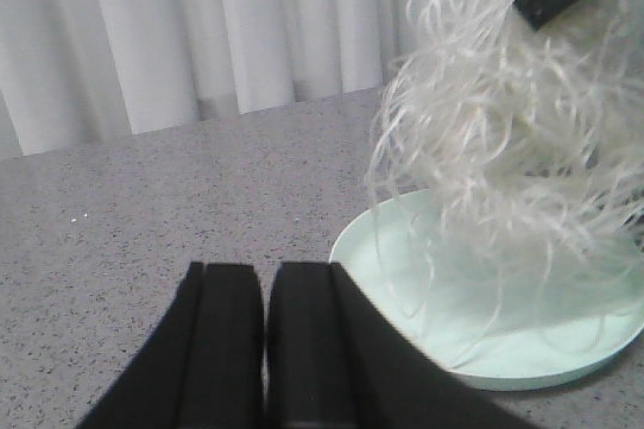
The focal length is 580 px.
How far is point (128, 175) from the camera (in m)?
0.602
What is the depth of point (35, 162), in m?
0.671
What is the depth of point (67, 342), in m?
0.386
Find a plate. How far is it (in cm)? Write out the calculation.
Pixel: (519, 354)
Edge pixels: (333, 249), (622, 347)
Apparent span = √((622 − 333)² + (347 − 249)²) = 305 px
True span ≈ 17.1 cm
Depth = focal length × true span / apparent span = 580 × 17.1 / 305 = 32.5 cm
